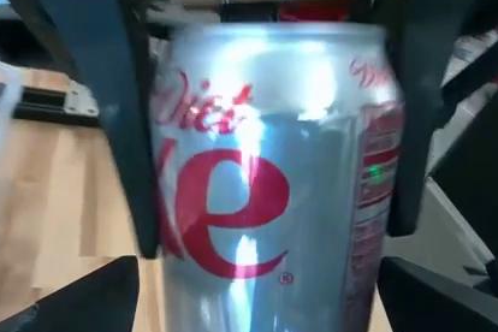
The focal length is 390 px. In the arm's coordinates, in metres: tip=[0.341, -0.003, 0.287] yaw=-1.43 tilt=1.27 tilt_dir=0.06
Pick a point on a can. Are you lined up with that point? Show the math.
Can: at (271, 201)
Going straight down, the gripper lands at: (262, 272)
Gap right in the image ≈ -0.008 m, after correcting for the viewing angle (in raw pixels, the point is right of the landing spot)
Gap up in the image ≈ -0.009 m, after correcting for the viewing angle (in raw pixels, the point is above the landing spot)
Image right, in the arm's axes = (cos(yaw), sin(yaw)) = (cos(-1.43), sin(-1.43)) = (0.140, -0.990)
Image up, in the arm's axes = (-sin(yaw), cos(yaw)) = (0.990, 0.140)
Move = gap right × image right + gap up × image up = -0.008 × (0.140, -0.990) + (-0.009) × (0.990, 0.140) = (-0.010, 0.007) m
New position = tip + move = (0.341, -0.003) + (-0.010, 0.007) = (0.331, 0.004) m
Length of the move = √((-0.010)² + 0.007²) = 0.012 m
Lined up (within 0.02 m)? 0.012 < 0.02, so yes
